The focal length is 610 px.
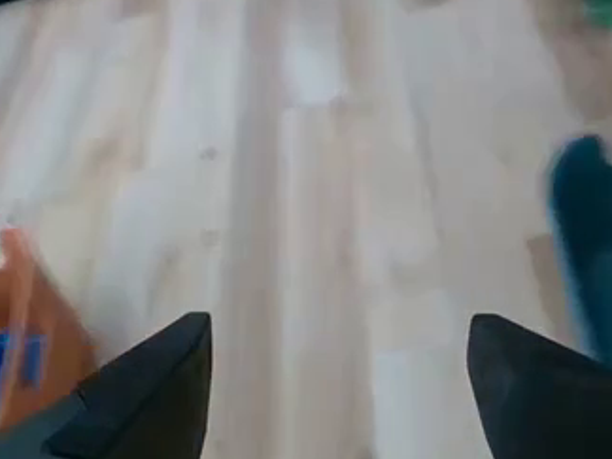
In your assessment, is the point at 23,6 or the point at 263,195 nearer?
the point at 263,195

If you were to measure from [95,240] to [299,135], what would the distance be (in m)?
0.16

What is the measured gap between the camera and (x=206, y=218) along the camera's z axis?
0.40 meters

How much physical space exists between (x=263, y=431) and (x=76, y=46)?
0.45 m

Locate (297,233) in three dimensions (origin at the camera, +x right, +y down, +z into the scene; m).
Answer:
(-0.006, 0.002, 0.373)

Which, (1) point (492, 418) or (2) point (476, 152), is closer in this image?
(1) point (492, 418)

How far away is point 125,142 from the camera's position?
47.6cm

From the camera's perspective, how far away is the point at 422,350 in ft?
1.00

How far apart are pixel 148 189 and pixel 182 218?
0.04 metres

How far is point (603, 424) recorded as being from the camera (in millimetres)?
69

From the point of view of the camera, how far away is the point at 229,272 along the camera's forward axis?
36.8cm

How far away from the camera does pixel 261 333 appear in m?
0.34

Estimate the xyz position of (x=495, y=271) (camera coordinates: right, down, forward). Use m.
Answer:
(0.099, 0.022, 0.323)

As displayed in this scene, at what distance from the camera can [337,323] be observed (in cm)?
32.8

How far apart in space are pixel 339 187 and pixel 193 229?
0.323 ft

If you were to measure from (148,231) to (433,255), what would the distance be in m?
0.19

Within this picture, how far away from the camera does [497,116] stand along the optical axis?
1.279ft

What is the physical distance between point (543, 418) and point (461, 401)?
0.709ft

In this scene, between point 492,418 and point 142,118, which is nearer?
point 492,418

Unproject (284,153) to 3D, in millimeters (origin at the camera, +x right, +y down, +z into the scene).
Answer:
(-15, -51, 419)

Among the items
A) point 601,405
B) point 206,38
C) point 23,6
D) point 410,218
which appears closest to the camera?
point 601,405

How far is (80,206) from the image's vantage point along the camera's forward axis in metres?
0.44

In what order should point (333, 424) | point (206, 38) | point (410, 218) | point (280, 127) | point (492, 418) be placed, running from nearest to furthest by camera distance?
point (492, 418)
point (333, 424)
point (410, 218)
point (280, 127)
point (206, 38)
